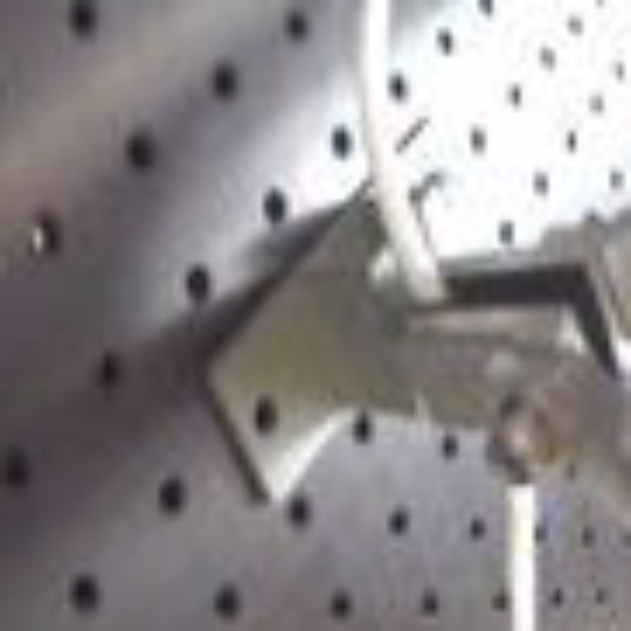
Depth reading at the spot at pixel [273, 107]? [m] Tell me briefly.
Around 0.167 meters.
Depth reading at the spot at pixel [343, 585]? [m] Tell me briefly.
Around 0.181 meters.
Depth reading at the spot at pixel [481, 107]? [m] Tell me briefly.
Around 0.214 meters.
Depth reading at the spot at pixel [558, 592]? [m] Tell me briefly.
Around 0.247 meters.
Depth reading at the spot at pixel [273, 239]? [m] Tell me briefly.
Around 0.167 meters.
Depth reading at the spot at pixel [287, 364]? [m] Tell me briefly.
Around 0.165 meters.
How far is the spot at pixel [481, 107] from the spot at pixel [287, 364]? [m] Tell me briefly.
Best guess: 0.094 meters.
